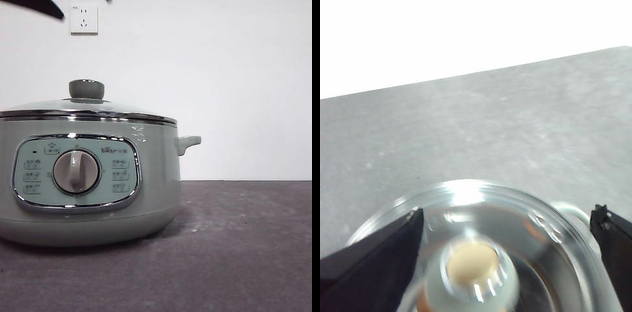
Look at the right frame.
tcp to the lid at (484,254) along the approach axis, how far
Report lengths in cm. roughly 6.3cm
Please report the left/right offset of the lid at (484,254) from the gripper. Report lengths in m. 0.018m to the left
